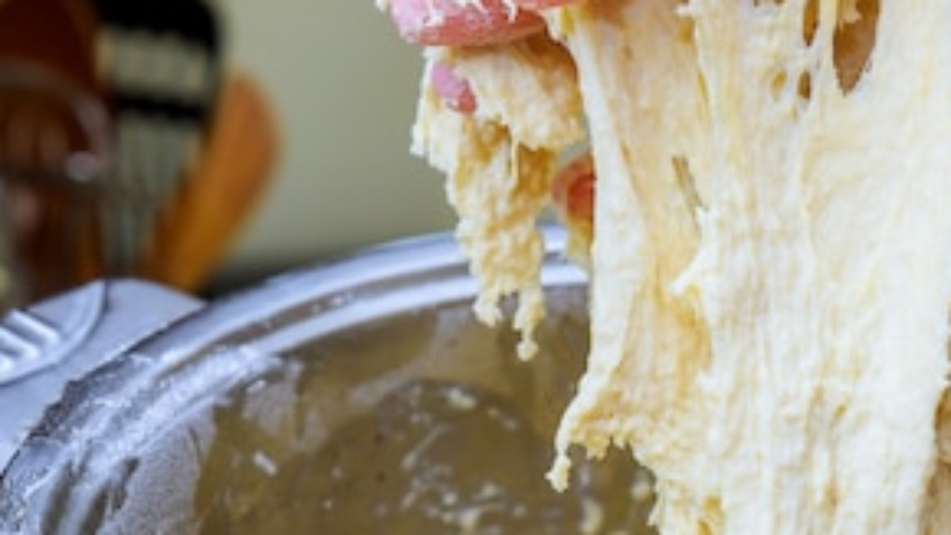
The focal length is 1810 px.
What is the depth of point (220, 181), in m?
1.031
